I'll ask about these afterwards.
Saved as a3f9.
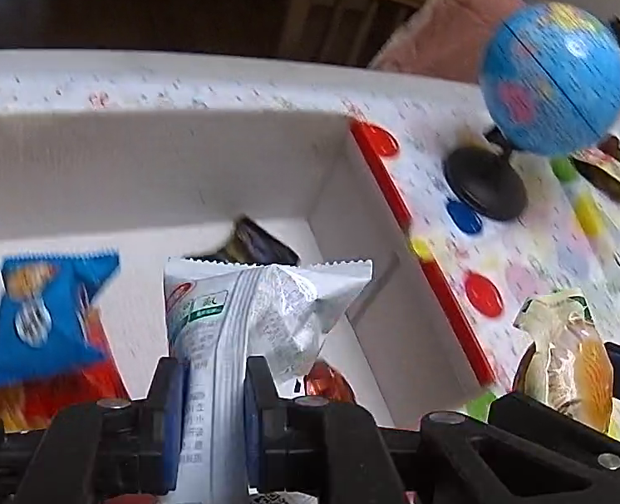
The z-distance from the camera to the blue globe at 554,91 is 47.9 cm.
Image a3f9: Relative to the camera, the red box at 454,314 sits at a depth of 35.9 cm.
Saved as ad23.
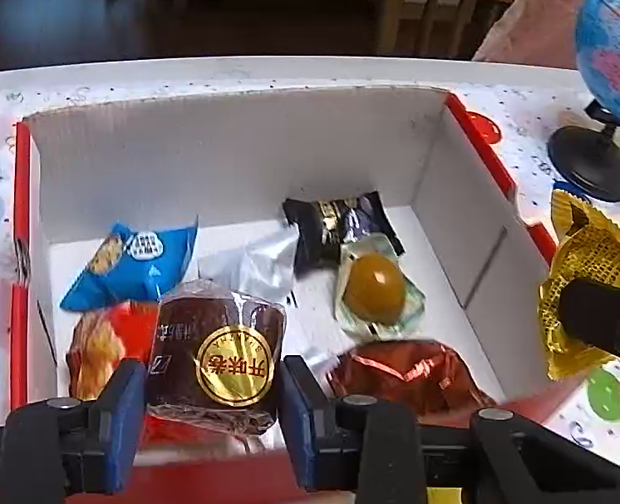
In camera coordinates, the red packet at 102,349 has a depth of 30.3 cm.
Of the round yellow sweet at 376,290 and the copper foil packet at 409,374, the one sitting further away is the round yellow sweet.
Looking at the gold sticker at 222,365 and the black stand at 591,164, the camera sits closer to the gold sticker.
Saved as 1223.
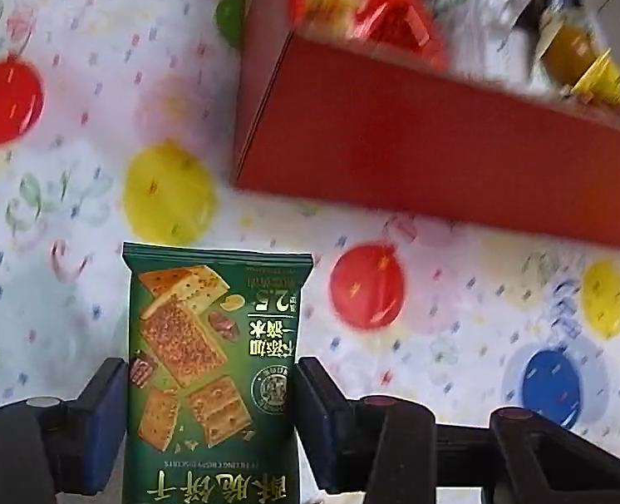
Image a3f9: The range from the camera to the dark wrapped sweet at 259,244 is 44.3 cm.
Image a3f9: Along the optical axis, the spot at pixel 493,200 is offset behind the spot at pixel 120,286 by 19.2 cm.
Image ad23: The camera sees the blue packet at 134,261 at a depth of 35.4 cm.
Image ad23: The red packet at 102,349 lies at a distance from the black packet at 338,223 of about 19.0 cm.
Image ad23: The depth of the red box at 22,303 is 25.5 cm.
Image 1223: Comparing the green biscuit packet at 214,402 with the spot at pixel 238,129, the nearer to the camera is the green biscuit packet at 214,402.
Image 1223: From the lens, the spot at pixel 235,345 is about 15.7 cm away.
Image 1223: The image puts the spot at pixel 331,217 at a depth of 29.2 cm.
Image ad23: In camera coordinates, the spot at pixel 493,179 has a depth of 37.7 cm.
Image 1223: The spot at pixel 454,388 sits 27.7 cm from the camera.
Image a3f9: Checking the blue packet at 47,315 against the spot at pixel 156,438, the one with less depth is the spot at pixel 156,438.
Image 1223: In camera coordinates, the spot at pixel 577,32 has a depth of 36.1 cm.
